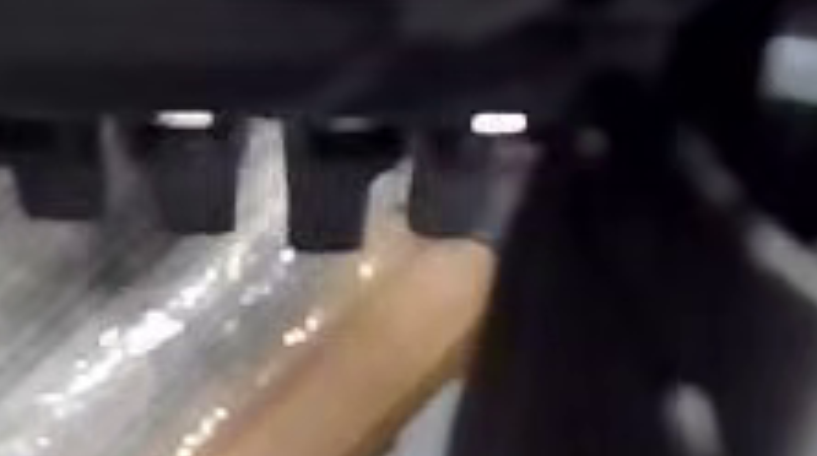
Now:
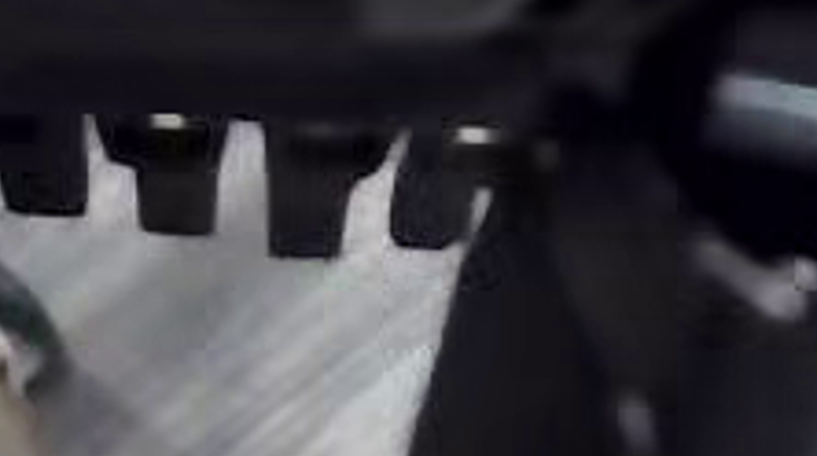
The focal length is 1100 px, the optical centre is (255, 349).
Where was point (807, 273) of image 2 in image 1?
on the gripper
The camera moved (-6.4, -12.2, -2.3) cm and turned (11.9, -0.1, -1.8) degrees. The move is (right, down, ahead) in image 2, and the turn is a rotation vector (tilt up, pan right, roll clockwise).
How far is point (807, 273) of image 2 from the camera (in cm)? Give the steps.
Same point in image 1: it moves with the camera, so can't triangulate
Depth by eye ≈ 4.9 cm
